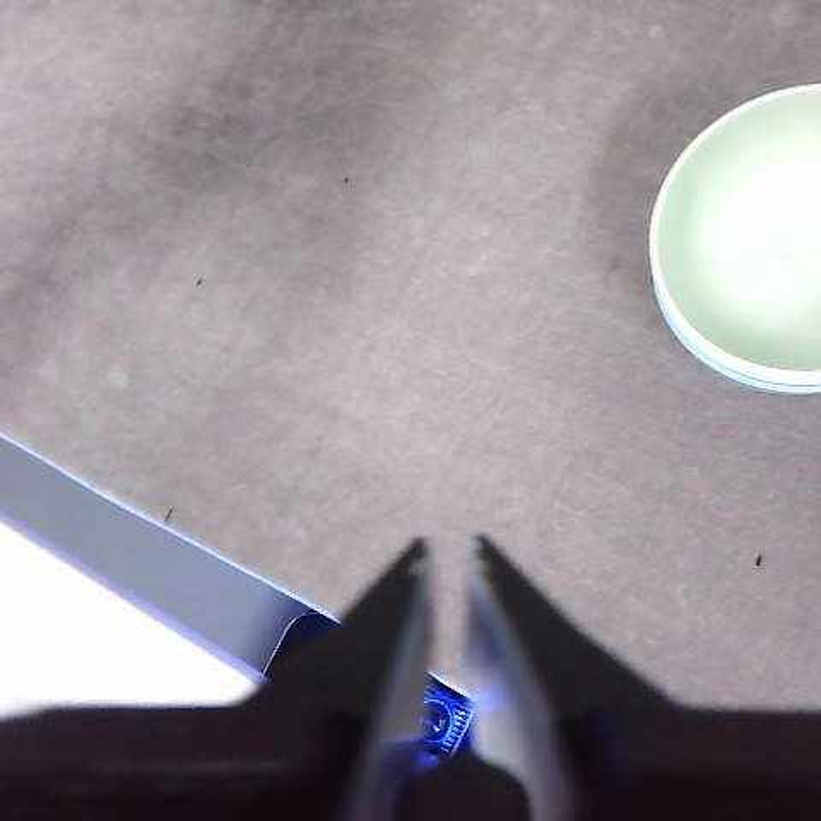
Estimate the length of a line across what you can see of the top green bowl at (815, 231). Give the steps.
Real size ~ 14.0 cm
Edge pixels: (816, 84), (816, 392)
Size in pixels = 392 - 84 = 308 px
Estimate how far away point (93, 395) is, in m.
0.520
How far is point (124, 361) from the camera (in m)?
0.521
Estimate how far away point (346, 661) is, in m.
0.088
